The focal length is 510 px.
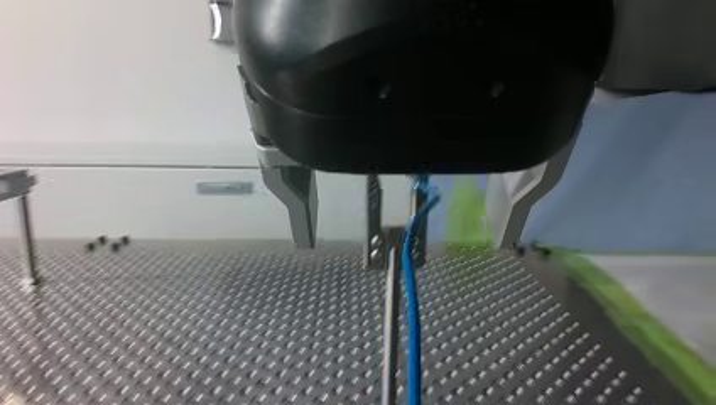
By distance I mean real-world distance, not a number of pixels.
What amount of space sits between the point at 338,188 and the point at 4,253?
2.088ft

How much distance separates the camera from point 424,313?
45.7 centimetres

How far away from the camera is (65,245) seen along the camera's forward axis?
63.5 centimetres

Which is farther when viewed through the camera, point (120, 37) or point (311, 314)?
point (120, 37)

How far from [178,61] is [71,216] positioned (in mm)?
467

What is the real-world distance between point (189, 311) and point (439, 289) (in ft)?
0.785

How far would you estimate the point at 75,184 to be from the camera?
1.106 m

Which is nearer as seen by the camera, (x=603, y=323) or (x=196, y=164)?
(x=603, y=323)

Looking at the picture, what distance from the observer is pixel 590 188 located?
91.0 cm

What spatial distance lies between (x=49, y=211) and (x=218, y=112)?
1.502 feet

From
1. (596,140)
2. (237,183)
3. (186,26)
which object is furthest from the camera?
(186,26)

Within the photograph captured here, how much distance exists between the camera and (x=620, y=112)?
105.0 cm

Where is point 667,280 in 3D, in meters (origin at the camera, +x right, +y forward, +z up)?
(0.327, 0.554, -0.067)

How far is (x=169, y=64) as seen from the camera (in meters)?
1.310

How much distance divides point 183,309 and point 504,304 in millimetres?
292

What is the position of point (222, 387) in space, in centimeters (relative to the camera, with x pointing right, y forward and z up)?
(-9.4, 34.1, -11.2)

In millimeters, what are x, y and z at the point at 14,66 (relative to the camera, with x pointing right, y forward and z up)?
(-886, 1299, 385)

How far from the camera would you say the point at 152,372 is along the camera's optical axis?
35.8 centimetres

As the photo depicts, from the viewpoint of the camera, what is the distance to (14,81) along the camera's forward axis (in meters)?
1.307

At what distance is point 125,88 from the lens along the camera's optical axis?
1320 millimetres

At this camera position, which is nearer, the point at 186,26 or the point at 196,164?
the point at 196,164

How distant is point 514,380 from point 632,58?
3.475 feet

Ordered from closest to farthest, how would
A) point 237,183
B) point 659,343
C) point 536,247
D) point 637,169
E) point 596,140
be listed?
point 659,343 → point 536,247 → point 637,169 → point 596,140 → point 237,183
